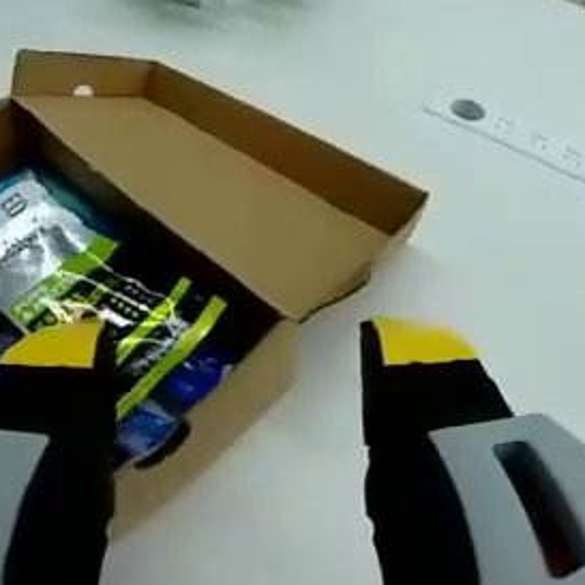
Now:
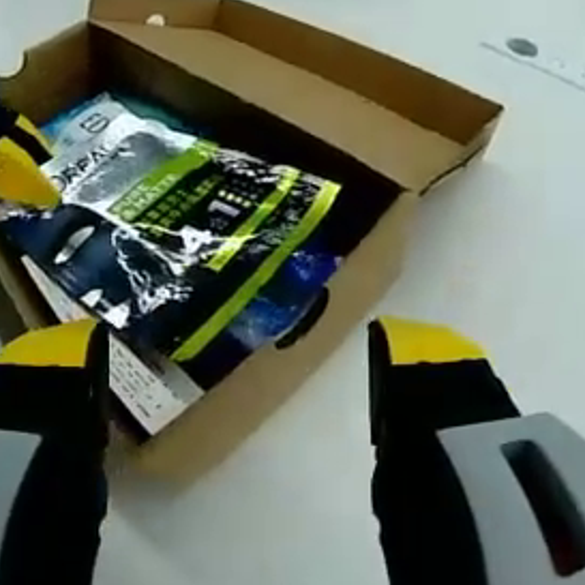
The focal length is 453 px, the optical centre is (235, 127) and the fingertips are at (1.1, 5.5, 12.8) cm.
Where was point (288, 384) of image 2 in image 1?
[176, 481]
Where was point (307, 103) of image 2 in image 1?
[221, 194]
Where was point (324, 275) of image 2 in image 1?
[207, 389]
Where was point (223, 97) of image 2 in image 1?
[123, 199]
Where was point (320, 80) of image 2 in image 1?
[245, 159]
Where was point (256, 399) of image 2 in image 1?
[142, 497]
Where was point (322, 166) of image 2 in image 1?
[211, 281]
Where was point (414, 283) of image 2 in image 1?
[313, 388]
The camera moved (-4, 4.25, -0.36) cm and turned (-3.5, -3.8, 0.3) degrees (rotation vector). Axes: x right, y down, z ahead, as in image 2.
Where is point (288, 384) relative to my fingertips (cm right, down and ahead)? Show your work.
In image 1: (176, 481)
Lens distortion: too large to triangulate
Depth by eye ≈ 18.2 cm
Right of the camera ≈ 2.4 cm
Down from the camera ≈ 11.8 cm
Offset = (right, down, depth) - fingertips = (2.4, 11.8, 18.2) - (1.1, 5.5, 12.8) = (1.3, 6.3, 5.4) cm
Would the fingertips close on that exact spot? no
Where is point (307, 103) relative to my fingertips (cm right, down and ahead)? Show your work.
In image 1: (221, 194)
Lens distortion: small
Without the rotation = (221, 194) rotated by (3.5, 3.8, -0.3) degrees = (251, 166)
Parallax in y = 166 - 103 = 63 px
Pixels from centre = 166 - 127 = 39 px
Depth = (focal length · move down - pixels from centre · move ahead) / parallax = (453 · 4.25 - 39 · (-0.36)) / 63 = (1925.25 - (-14.04)) / 63 = 1939.29 / 63 = 30.8 cm
Right of the camera = (x - centre x) · depth / focal length = (307 - 235) · 30.8 / 453 = 4.9 cm
Down from the camera = (y - centre y) · depth / focal length = (103 - 127) · 30.8 / 453 = -1.6 cm
Offset = (right, down, depth) - fingertips = (4.9, -1.6, 30.8) - (1.1, 5.5, 12.8) = (3.8, -7.1, 18.0) cm
Would the fingertips close on that exact spot? no
